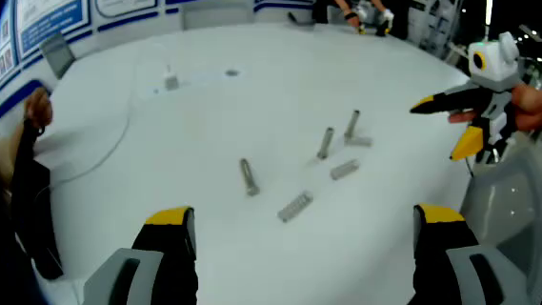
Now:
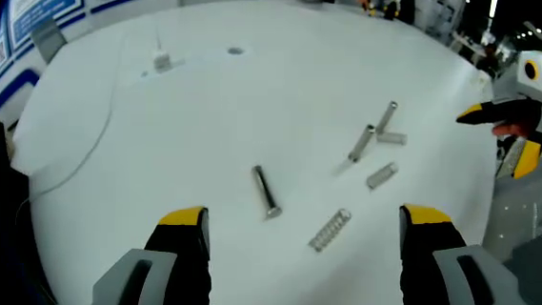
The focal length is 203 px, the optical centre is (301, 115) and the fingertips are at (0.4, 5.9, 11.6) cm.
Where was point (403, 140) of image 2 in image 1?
[370, 142]
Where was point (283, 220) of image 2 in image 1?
[260, 198]
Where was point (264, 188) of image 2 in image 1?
[248, 173]
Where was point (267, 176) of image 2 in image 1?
[250, 166]
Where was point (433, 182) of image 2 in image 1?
[395, 176]
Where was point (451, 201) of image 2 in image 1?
[413, 192]
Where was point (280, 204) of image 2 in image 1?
[259, 185]
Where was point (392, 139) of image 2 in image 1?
[361, 142]
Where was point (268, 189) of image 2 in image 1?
[251, 174]
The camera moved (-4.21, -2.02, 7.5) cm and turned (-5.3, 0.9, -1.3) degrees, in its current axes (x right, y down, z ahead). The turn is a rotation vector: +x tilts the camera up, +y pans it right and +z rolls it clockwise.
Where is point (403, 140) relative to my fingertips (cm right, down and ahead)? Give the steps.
Same point in image 1: (370, 142)
Lens distortion: too large to triangulate
Depth by eye ≈ 29.2 cm
Right of the camera ≈ 16.2 cm
Down from the camera ≈ 4.1 cm
Offset = (right, down, depth) − fingertips = (16.2, 4.1, 29.2) − (0.4, 5.9, 11.6) = (15.8, -1.8, 17.6) cm
Between the fingers? no
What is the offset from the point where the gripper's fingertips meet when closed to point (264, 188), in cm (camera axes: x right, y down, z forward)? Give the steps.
Same point in image 1: (248, 173)
Lens distortion: small
Corrected for the turn = (248, 173) rotated by (5.3, -0.9, 1.3) degrees = (245, 152)
Disparity in y = 152 − 188 = -36 px
Pixels from centre = 152 − 115 = 37 px
Depth = (focal length × move down − pixels from centre × move ahead) ÷ disparity = (203 × (-2.02) − 37 × 7.5) ÷ (-36) = (-410.06 − 277.5) ÷ (-36) = -687.56 ÷ (-36) = 19.1 cm
Right of the camera ≈ -3.7 cm
Down from the camera ≈ 7.3 cm
Offset = (right, down, depth) − fingertips = (-3.7, 7.3, 19.1) − (0.4, 5.9, 11.6) = (-4.1, 1.4, 7.5) cm
Between the fingers? no
